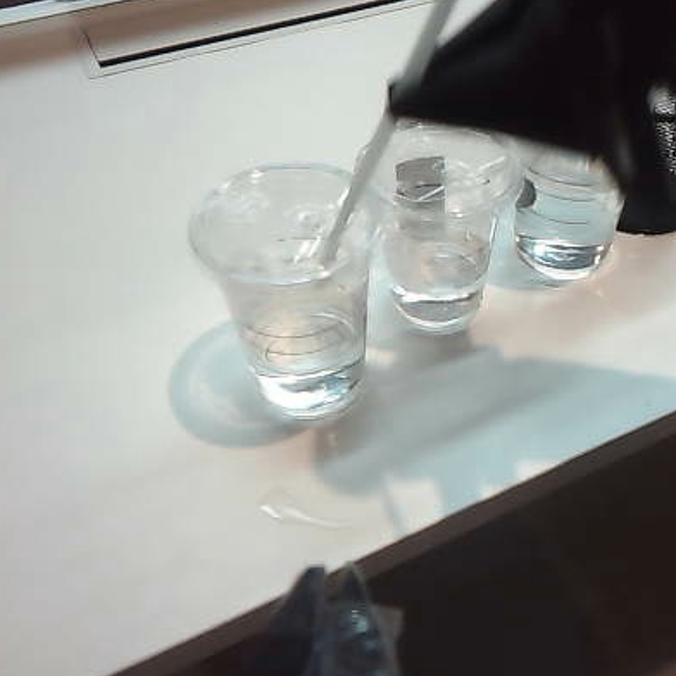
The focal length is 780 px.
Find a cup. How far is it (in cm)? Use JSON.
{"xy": [257, 230], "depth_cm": 38.5}
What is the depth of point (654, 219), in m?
0.556
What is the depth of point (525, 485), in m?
0.424
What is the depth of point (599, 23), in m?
0.265
